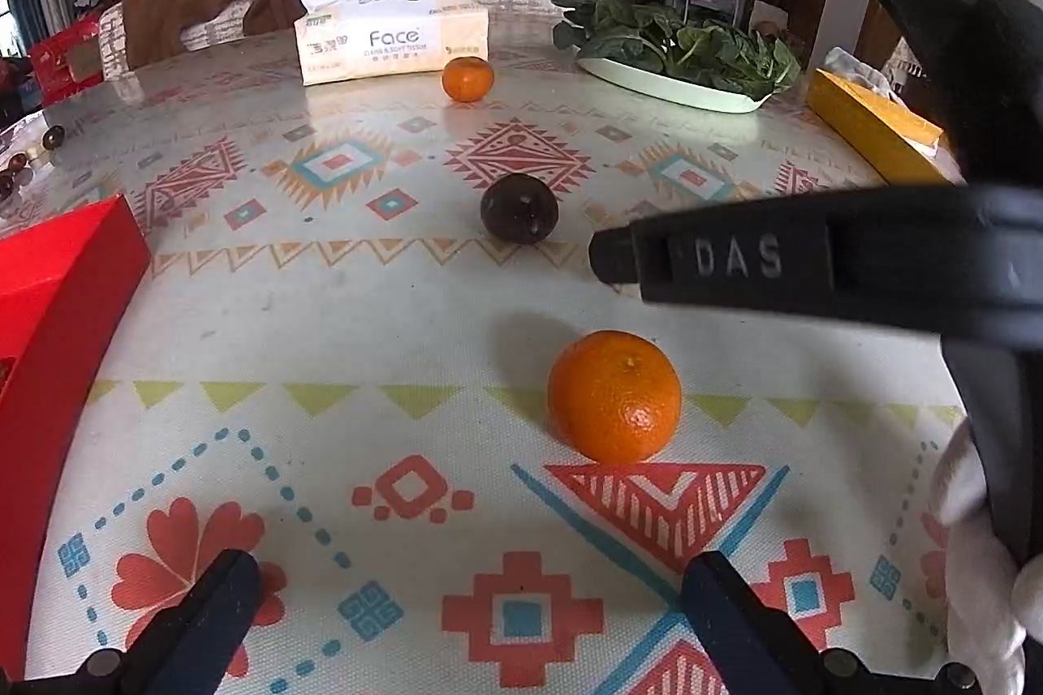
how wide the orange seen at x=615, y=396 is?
3.5 cm

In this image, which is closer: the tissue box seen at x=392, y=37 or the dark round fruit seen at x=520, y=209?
the dark round fruit

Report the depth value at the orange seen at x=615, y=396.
11.2 cm

